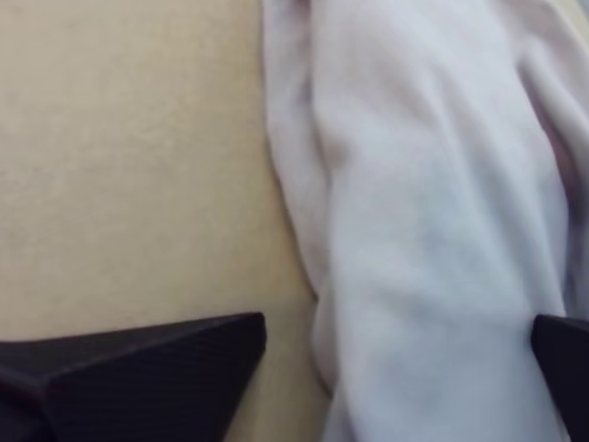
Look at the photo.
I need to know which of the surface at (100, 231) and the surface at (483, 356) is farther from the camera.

surface at (100, 231)

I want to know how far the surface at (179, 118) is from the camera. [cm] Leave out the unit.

12.9

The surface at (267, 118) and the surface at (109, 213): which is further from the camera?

surface at (267, 118)

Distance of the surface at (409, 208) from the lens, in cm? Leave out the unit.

9.7

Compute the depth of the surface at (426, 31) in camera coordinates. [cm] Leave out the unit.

11.1

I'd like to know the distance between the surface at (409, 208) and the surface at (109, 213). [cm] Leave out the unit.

7.9

